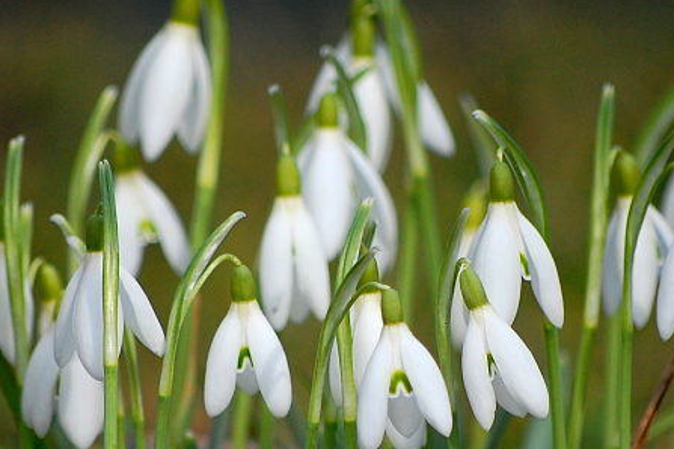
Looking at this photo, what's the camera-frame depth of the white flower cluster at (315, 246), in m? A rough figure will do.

From the viewpoint of this photo, the white flower cluster at (315, 246) is 0.27 m away.

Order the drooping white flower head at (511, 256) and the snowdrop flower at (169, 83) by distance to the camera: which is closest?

Between the drooping white flower head at (511, 256) and the snowdrop flower at (169, 83), the lens is nearest to the drooping white flower head.

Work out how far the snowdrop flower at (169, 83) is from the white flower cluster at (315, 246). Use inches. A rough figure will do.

Measured point to point, the snowdrop flower at (169, 83) and the white flower cluster at (315, 246) are 2 in apart.

